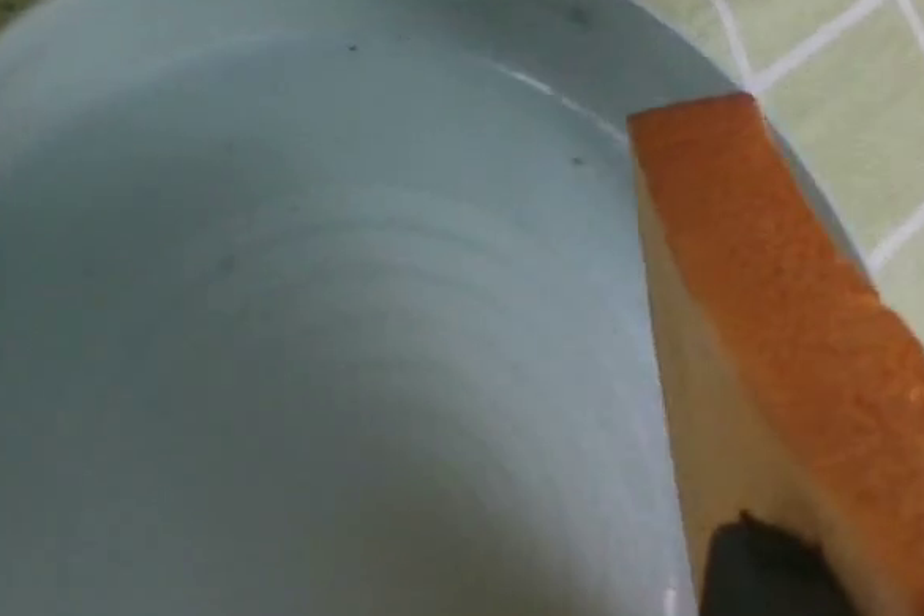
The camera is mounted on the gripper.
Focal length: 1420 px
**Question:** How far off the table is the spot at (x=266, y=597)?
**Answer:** roughly 0.000m

